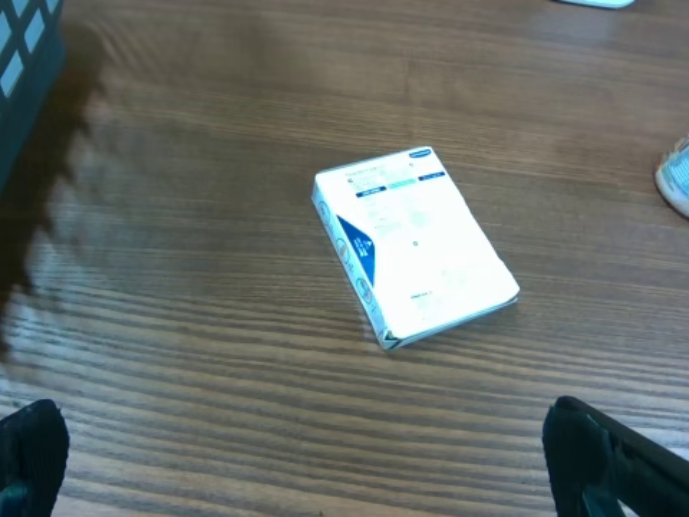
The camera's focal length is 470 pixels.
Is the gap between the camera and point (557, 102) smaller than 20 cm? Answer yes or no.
no
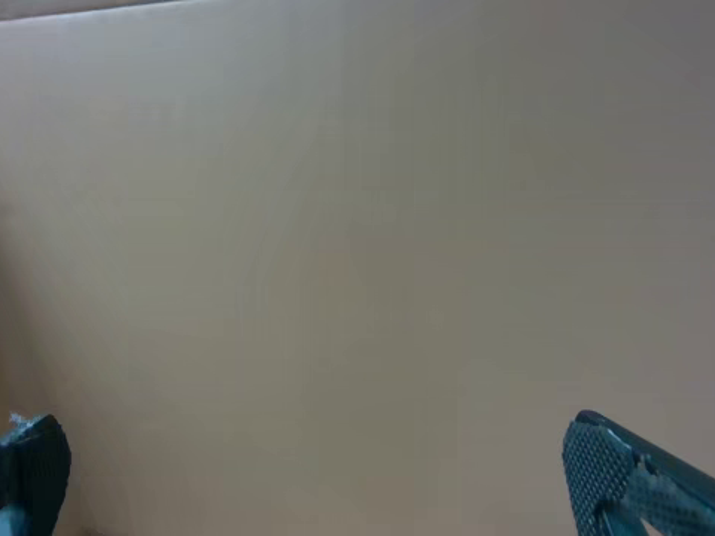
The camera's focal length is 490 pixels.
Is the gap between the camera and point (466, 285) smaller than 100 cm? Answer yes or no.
yes
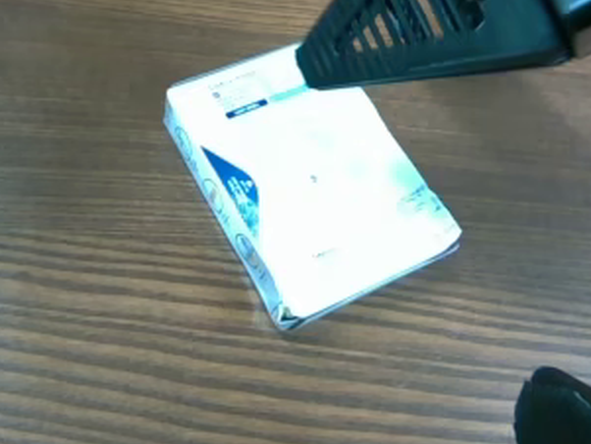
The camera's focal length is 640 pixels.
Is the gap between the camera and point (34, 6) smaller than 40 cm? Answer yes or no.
yes
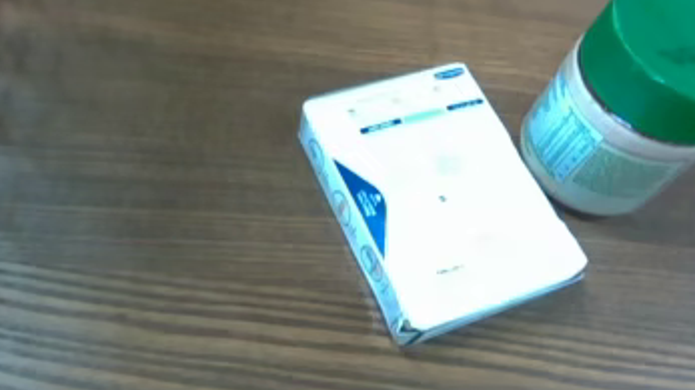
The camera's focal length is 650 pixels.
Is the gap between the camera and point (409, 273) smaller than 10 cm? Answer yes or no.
no
